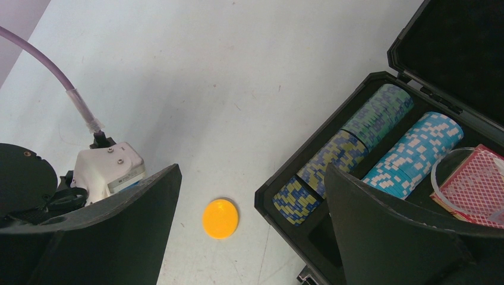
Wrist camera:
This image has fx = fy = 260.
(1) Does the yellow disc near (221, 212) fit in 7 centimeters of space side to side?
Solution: Yes
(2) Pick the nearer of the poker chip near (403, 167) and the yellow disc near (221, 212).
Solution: poker chip
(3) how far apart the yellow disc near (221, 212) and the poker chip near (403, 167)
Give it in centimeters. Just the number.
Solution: 21.8
